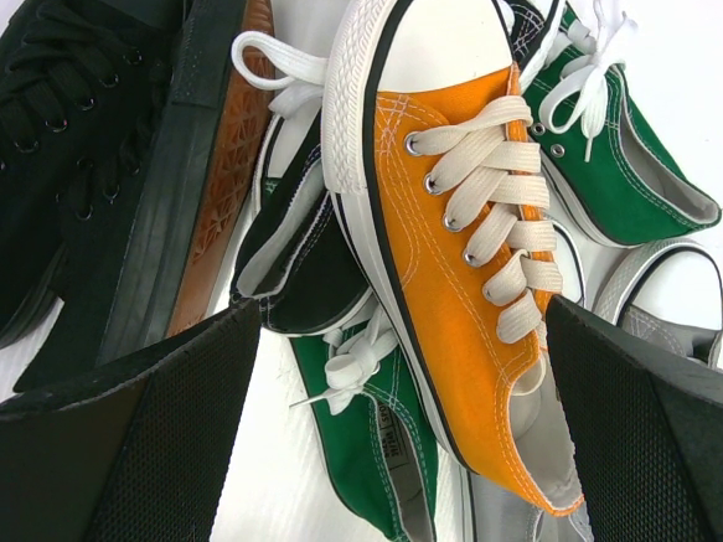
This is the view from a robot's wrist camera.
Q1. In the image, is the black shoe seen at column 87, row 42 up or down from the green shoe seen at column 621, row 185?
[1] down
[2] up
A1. [2] up

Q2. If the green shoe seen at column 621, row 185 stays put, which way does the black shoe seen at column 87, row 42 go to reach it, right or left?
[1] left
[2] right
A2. [2] right

